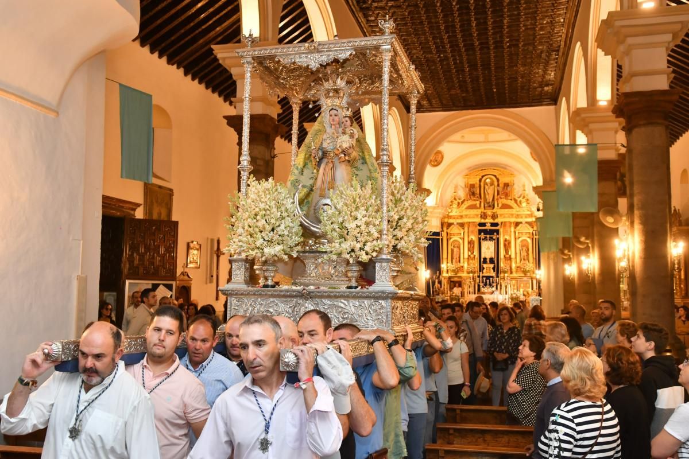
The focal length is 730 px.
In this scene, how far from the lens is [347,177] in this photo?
702 centimetres

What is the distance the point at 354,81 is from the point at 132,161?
11.8ft

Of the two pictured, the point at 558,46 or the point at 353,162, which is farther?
the point at 558,46

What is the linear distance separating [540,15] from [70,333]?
12.6 meters

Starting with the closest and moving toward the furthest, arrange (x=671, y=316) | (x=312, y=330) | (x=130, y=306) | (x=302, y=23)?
(x=312, y=330) < (x=671, y=316) < (x=130, y=306) < (x=302, y=23)

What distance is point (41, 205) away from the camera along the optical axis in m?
7.28

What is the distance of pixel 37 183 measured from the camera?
23.6 feet

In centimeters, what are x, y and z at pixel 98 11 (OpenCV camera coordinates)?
(-244, -217, 726)

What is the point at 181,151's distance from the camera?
15.0 meters

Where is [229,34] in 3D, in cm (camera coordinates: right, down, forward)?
(-233, -398, 1490)

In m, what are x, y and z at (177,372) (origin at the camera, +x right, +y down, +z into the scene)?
(-0.82, 0.70, 3.59)

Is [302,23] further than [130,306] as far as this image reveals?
Yes

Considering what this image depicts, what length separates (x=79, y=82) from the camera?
7875 mm

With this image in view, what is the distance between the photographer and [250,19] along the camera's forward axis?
11188mm

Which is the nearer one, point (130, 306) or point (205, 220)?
point (130, 306)

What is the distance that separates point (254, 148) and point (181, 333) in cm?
734

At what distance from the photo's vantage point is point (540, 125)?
23047mm

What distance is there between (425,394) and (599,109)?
32.2 ft

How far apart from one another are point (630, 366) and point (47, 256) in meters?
5.59

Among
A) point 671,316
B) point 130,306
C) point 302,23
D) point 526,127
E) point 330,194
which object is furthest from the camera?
point 526,127

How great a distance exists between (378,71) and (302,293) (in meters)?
2.58

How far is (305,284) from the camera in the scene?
6.64 meters

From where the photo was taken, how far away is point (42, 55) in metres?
7.09
